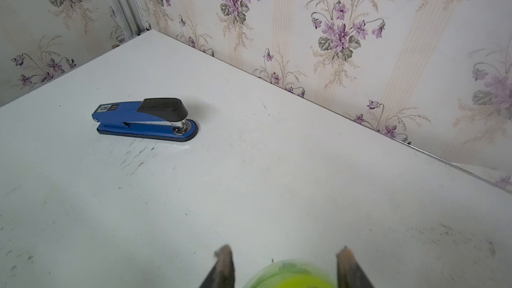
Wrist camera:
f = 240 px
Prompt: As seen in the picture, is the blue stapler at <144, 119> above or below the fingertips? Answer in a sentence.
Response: The blue stapler at <144, 119> appears above the fingertips in the picture.

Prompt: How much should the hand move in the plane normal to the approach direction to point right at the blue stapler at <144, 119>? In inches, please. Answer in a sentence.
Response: In the gripper's own frame, pointing the fingers straight at the blue stapler at <144, 119> calls for a shift of 8.3 inches to the left and 2.5 inches down.

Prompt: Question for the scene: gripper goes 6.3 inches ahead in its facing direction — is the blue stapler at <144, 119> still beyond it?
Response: Yes.

